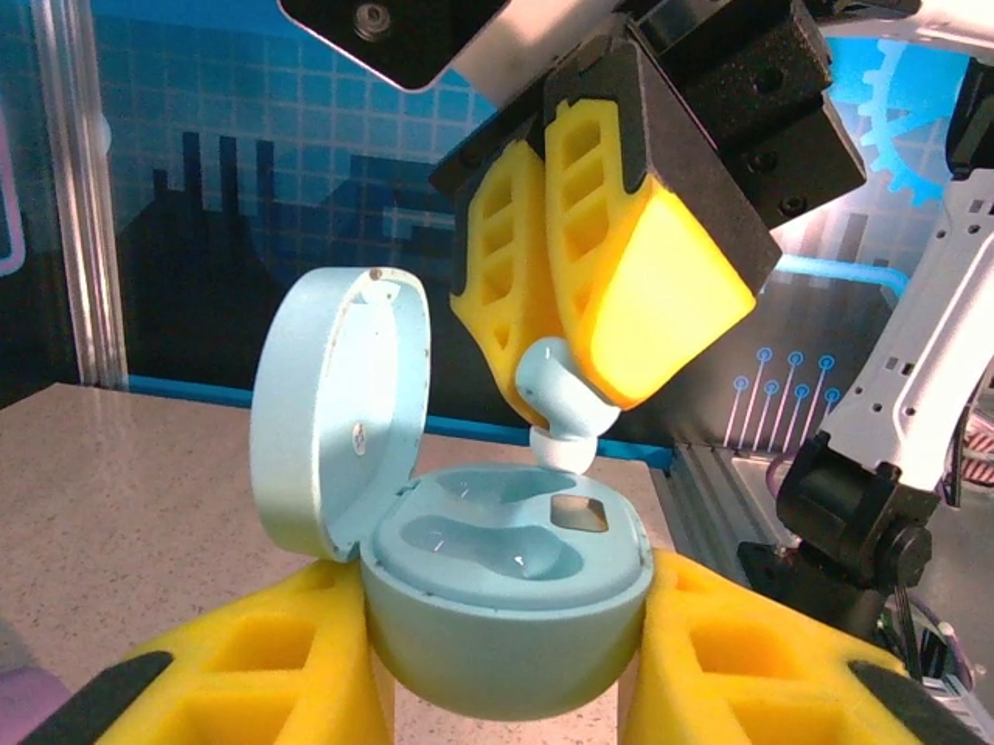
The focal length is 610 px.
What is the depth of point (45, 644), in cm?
36.9
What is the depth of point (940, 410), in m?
0.365
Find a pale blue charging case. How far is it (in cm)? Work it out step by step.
Pixel: (508, 573)
Opposite edges: (268, 333), (605, 688)
Size in the image = sqrt((605 - 268)^2 + (688 - 333)^2) = 489 px
Real size: about 5.8 cm
Depth = focal length * real size / size in the image = 610 * 5.8 / 489 = 7.2 cm
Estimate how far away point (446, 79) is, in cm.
63.5
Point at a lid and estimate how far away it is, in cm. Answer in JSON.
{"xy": [339, 402], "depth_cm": 8.9}
